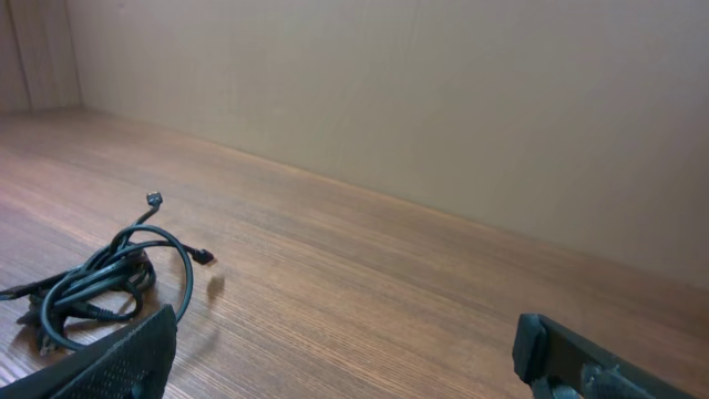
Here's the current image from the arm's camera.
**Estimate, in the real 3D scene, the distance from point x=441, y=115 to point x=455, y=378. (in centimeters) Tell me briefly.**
It's about 40.1 cm.

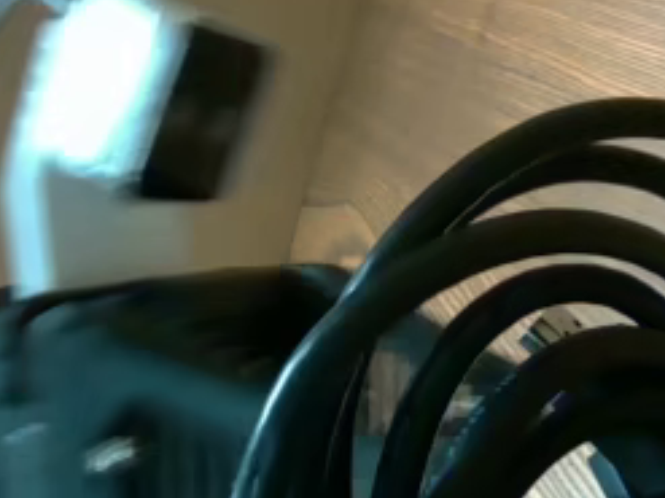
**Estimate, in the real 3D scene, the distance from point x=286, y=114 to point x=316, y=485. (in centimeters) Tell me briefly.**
It's about 78.9 cm.

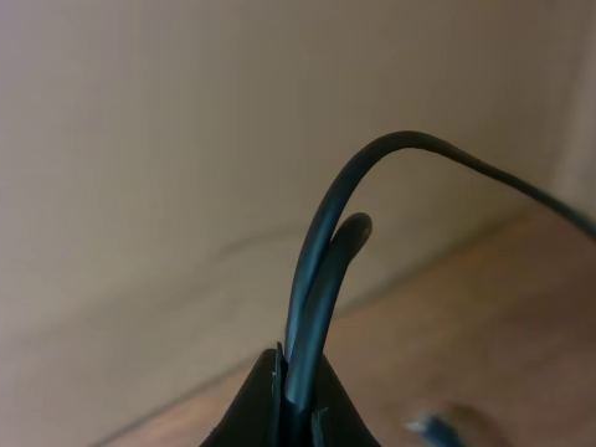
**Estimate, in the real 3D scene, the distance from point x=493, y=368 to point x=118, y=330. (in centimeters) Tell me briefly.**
It's about 30.9 cm.

